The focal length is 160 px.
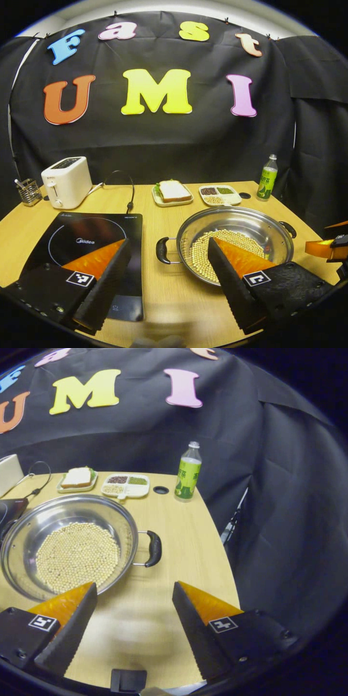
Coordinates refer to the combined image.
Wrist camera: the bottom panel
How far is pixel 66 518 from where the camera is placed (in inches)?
12.33

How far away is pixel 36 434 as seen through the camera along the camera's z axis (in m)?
0.430

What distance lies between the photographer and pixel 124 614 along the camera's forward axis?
0.203m

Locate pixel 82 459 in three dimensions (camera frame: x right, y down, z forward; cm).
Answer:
(-43.9, -37.1, 62.8)

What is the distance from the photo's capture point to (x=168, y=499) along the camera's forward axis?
490mm

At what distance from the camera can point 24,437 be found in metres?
0.402

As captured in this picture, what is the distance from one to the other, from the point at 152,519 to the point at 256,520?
0.624 metres

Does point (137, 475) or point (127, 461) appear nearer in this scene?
point (137, 475)

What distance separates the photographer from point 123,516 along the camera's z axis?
0.299 m

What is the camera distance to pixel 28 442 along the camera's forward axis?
0.441 m

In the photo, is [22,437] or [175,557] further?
[22,437]

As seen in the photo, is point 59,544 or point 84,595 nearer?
point 84,595

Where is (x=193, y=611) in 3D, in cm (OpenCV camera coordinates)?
(1.8, 7.0, 9.3)

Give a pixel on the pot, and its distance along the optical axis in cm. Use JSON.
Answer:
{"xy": [57, 514], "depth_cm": 29.7}

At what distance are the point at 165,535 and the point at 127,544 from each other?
0.371 ft

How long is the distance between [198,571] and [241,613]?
22.5 cm

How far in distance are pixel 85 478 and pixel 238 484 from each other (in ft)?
2.563

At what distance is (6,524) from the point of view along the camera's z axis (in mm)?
225
